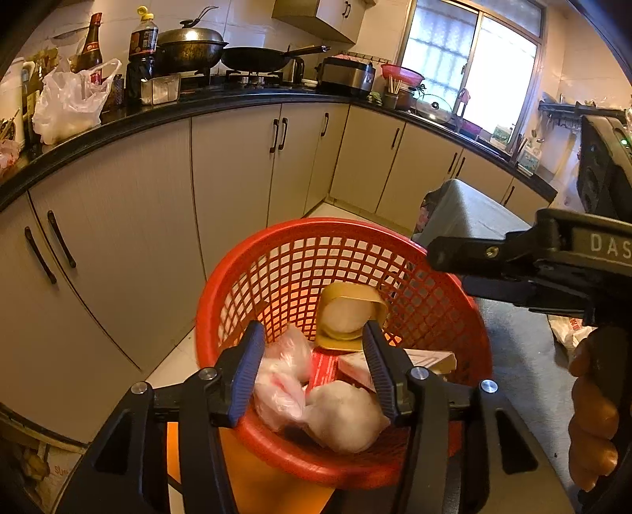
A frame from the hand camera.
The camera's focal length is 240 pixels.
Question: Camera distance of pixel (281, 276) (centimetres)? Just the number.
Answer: 22.3

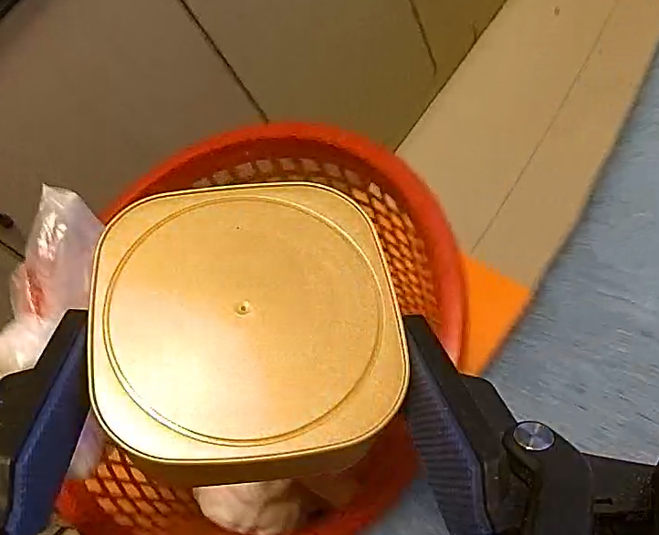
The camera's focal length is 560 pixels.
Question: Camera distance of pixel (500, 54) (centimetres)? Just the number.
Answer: 118.6

